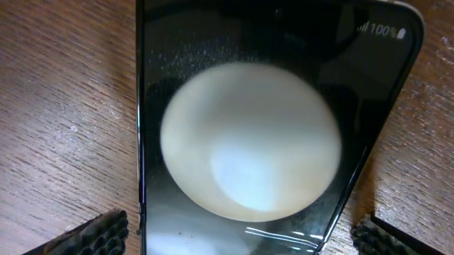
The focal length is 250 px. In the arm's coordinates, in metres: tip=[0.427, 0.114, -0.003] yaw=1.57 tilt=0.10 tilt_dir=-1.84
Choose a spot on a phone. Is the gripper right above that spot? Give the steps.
Phone: at (343, 43)
Going straight down, the gripper lands at: (245, 220)
Error right in the picture ~ 0.027 m
Error up in the picture ~ 0.066 m
Picture right, in the arm's axes = (cos(yaw), sin(yaw)) = (cos(1.57), sin(1.57)) = (0.001, 1.000)
Picture up, in the arm's axes = (-sin(yaw), cos(yaw)) = (-1.000, 0.001)
Move = error right * picture right + error up * picture up = 0.027 * (0.001, 1.000) + 0.066 * (-1.000, 0.001) = (-0.066, 0.027) m
Target = tip + move = (0.427, 0.114) + (-0.066, 0.027) = (0.361, 0.141) m
Length of the move = sqrt((-0.066)**2 + 0.027**2) = 0.071 m
Lined up (within 0.02 m)? 0.071 >= 0.02, so no
